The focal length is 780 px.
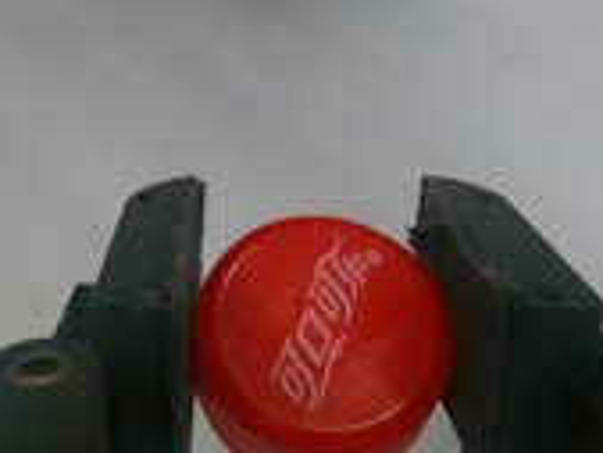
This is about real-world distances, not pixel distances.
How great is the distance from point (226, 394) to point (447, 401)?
1.06 inches

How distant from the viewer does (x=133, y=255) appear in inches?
3.24

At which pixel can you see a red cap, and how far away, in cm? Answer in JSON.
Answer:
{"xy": [326, 351], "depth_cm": 8.6}

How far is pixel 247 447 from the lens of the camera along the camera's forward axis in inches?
3.33

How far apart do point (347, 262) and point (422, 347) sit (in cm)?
1.3

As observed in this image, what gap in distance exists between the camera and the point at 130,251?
0.274 ft

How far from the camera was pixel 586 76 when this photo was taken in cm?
20.9

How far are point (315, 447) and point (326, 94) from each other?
0.449ft

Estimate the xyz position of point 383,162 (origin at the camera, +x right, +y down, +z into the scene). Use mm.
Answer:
(20, -16, 196)

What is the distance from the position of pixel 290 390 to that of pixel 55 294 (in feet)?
0.363

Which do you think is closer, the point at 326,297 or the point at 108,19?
the point at 326,297

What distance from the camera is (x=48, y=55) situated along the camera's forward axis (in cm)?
21.2

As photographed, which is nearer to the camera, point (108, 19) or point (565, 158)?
point (565, 158)

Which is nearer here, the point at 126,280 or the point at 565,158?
the point at 126,280

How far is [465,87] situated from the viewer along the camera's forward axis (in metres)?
0.207

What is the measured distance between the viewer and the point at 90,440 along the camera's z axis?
0.198ft

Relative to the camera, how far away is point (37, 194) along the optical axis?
0.191 m

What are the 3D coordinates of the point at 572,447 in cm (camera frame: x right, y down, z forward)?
(2.6, 2.2, 7.9)
